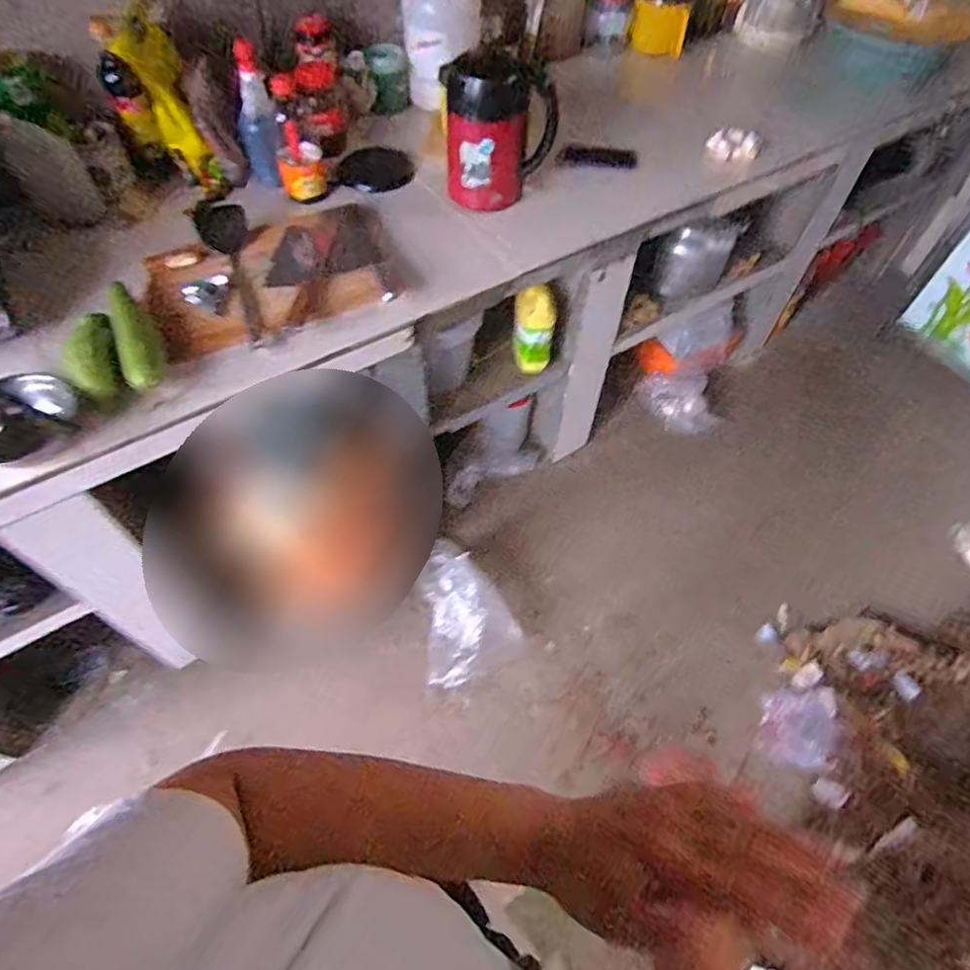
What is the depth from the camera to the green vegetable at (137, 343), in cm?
93.3
